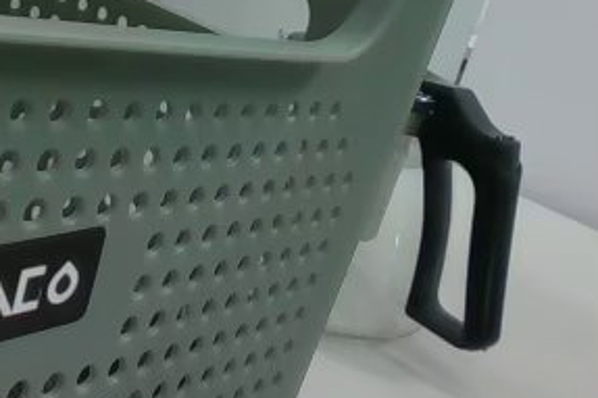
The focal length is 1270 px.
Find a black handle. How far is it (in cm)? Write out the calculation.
Pixel: (455, 132)
Edges: (458, 346), (471, 92)
Size in pixels = sqrt((471 - 458)**2 + (346 - 92)**2) = 254 px
True size ~ 10.8 cm
Depth = focal length * true size / size in pixels = 1270 * 10.8 / 254 = 54.0 cm
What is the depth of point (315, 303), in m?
0.35
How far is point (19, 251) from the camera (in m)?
0.24
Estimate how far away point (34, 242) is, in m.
0.25
